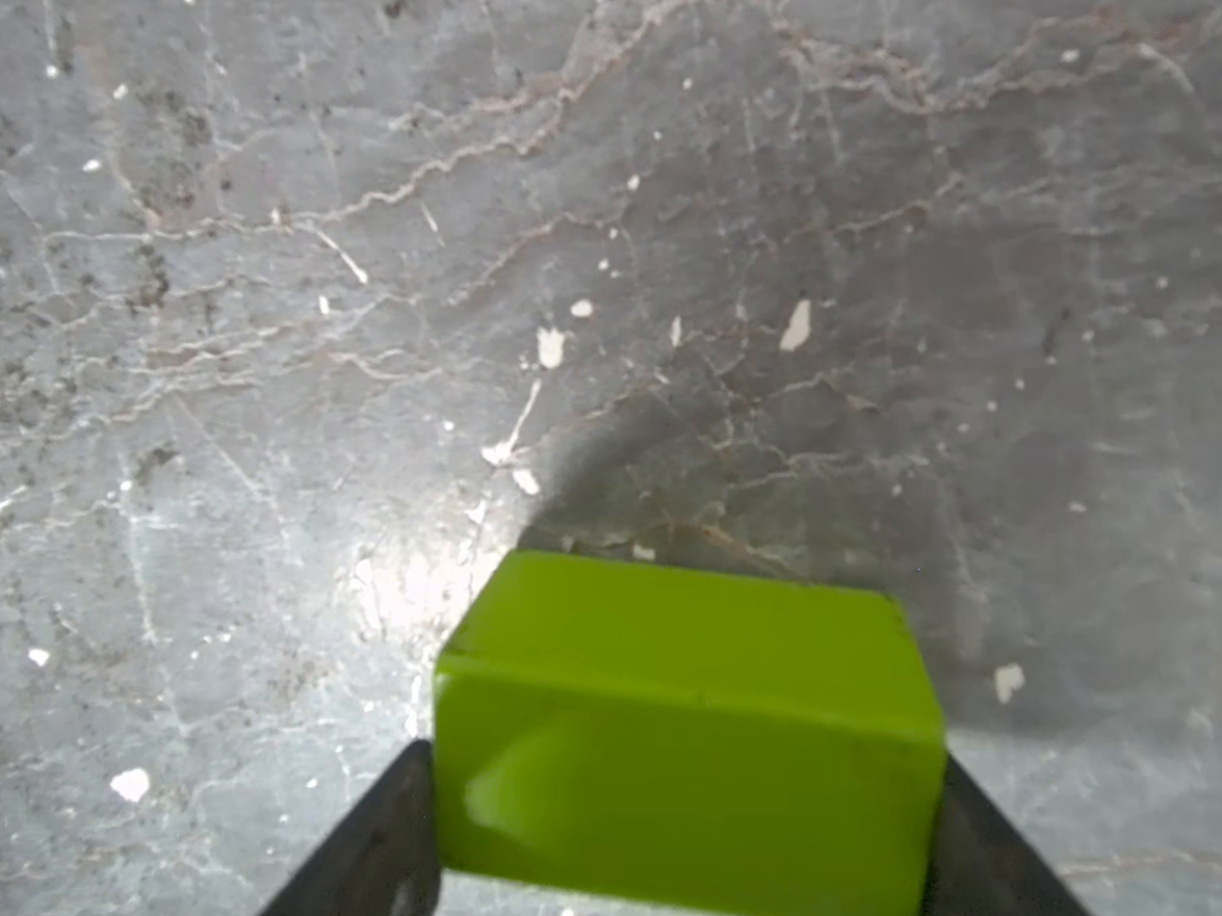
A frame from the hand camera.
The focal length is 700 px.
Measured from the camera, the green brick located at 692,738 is 8.2 cm away.
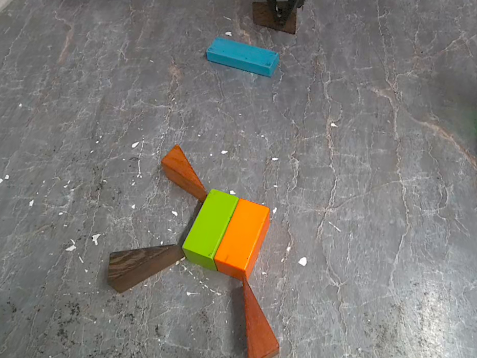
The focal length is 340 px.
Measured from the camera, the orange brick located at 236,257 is 28.7 cm away.
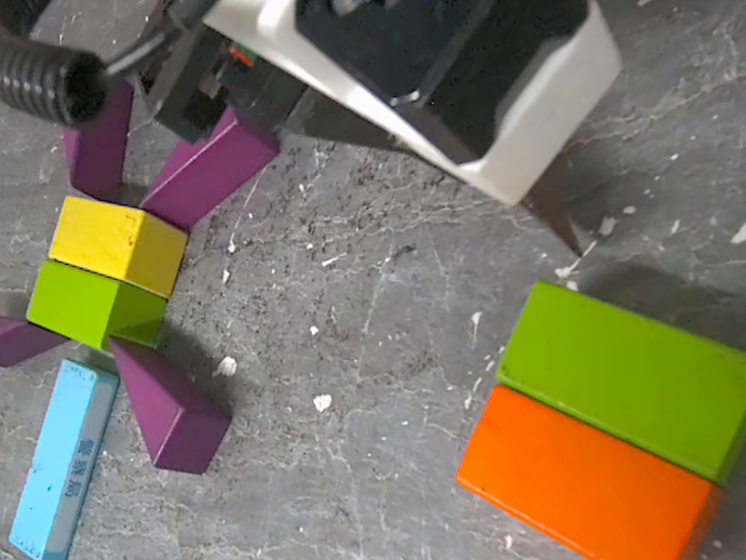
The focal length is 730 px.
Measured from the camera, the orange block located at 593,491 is 18.7 cm away.
